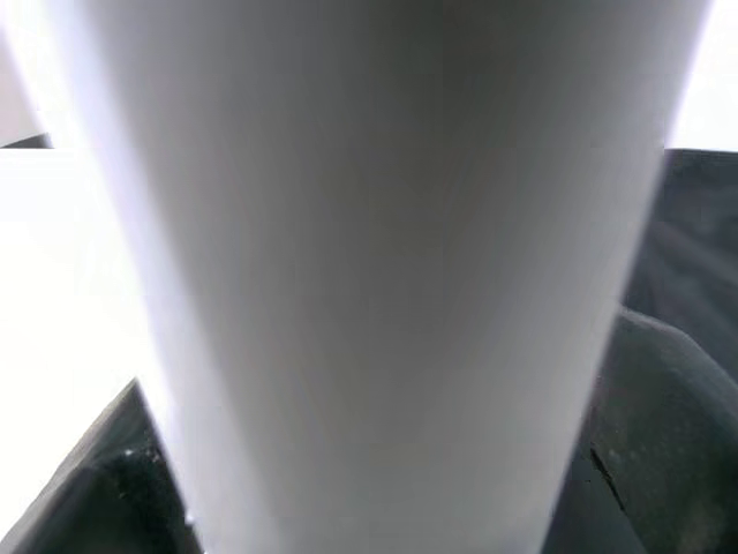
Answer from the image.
Looking at this photo, what's the depth of the surface at 451,262?
=> Approximately 0.045 metres
With the surface at 361,107 as zero, what's the depth of the surface at 138,424?
=> Approximately 0.022 metres
depth of the surface at 682,499
=> Approximately 0.061 metres
What's the depth of the surface at 241,486 in this frame?
=> Approximately 0.064 metres
What depth does the camera see the surface at 645,429 at?
=> Approximately 0.065 metres
What's the distance from my viewpoint to the surface at 104,480?
=> Approximately 0.058 metres
